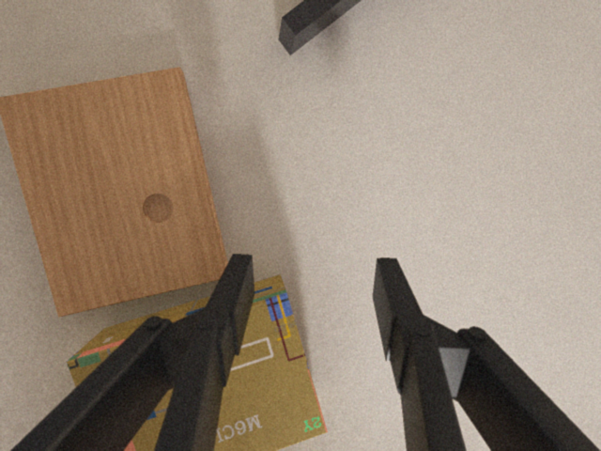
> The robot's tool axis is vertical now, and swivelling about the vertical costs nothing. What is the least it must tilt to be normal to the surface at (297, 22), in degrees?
0 degrees.
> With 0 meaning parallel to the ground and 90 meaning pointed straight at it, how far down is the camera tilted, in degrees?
81 degrees.
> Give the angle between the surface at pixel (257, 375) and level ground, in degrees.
0 degrees.
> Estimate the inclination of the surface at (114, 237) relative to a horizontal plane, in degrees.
0 degrees.
